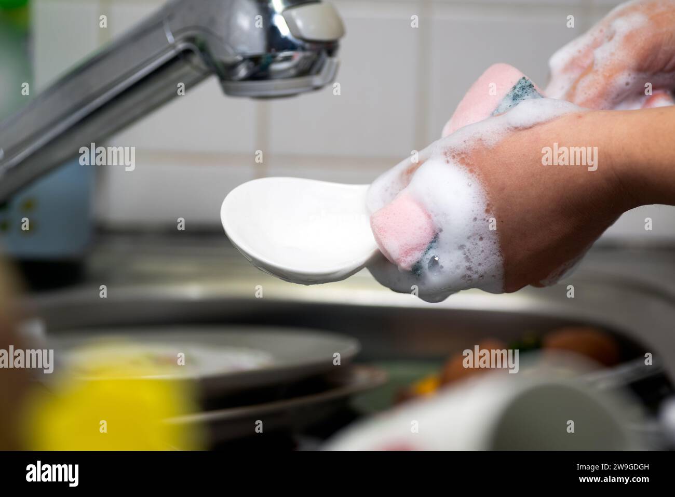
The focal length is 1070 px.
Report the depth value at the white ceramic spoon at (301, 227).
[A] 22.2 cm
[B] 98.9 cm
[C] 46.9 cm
[C] 46.9 cm
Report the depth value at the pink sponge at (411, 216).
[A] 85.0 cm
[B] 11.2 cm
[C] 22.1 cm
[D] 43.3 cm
[D] 43.3 cm
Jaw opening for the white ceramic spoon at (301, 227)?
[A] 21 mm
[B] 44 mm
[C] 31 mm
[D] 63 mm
[B] 44 mm
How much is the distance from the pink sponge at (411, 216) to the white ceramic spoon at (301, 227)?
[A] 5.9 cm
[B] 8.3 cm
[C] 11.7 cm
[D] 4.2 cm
[A] 5.9 cm
